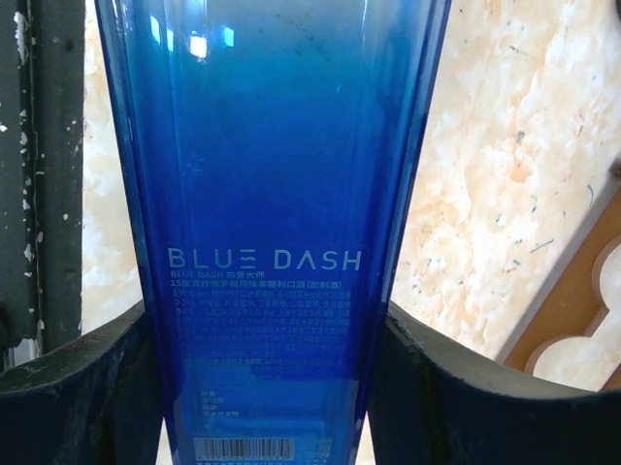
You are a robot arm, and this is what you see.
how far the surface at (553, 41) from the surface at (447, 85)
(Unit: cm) 8.0
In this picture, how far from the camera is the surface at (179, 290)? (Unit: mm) 93
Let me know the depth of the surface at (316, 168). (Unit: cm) 8.3
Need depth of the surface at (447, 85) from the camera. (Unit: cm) 25.1
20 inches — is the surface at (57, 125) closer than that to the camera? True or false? true
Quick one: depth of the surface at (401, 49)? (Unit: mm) 75
